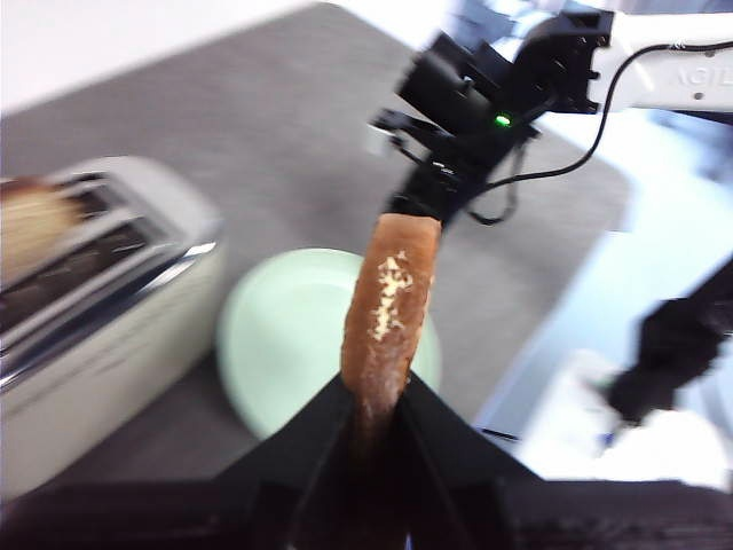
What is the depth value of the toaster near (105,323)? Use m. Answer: 0.379 meters.
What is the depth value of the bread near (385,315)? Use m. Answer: 0.107 meters.
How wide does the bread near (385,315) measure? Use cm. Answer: 1.6 centimeters.
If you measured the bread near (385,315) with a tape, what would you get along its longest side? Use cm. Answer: 5.0 centimeters.
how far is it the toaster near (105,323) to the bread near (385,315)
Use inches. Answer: 13.3 inches.
